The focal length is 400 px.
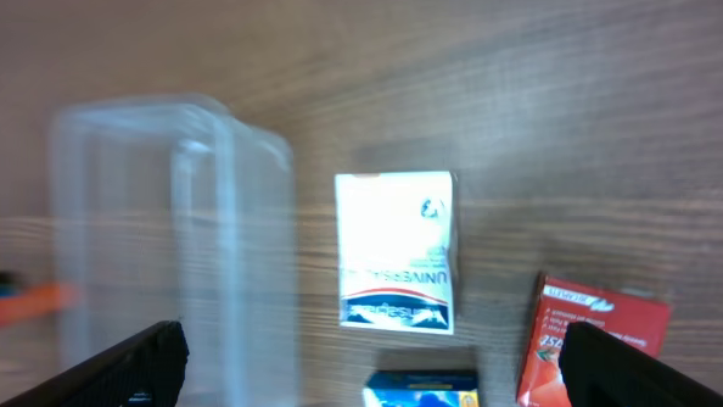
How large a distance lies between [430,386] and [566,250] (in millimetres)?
134

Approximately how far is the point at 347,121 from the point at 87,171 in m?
0.270

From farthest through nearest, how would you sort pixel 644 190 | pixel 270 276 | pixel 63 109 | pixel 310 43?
pixel 63 109
pixel 270 276
pixel 310 43
pixel 644 190

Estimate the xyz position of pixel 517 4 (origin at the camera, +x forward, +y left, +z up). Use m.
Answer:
(0.263, -0.106, 0.135)

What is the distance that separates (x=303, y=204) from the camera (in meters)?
0.320

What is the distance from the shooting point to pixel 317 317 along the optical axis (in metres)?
0.323

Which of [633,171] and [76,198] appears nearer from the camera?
[633,171]

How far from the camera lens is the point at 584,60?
0.254m

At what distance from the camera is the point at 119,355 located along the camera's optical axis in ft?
0.246

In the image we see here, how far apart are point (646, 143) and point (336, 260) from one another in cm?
22.9

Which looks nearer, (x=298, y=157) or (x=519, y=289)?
(x=519, y=289)

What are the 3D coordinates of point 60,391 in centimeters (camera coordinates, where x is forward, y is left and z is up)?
(6.3, 4.8, -3.0)

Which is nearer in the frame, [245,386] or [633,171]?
[633,171]

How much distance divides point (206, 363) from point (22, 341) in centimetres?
23.4

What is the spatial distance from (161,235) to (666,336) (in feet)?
1.317

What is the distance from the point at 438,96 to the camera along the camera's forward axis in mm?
283

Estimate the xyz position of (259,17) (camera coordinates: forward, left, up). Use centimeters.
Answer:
(32.0, 8.3, 15.1)

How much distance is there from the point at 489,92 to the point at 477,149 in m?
0.040

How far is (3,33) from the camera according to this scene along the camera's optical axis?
0.404 m

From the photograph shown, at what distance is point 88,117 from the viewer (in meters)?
0.282

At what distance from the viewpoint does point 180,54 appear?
344 mm

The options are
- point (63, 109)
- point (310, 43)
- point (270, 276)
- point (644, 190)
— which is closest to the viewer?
point (644, 190)

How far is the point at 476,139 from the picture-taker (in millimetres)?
277
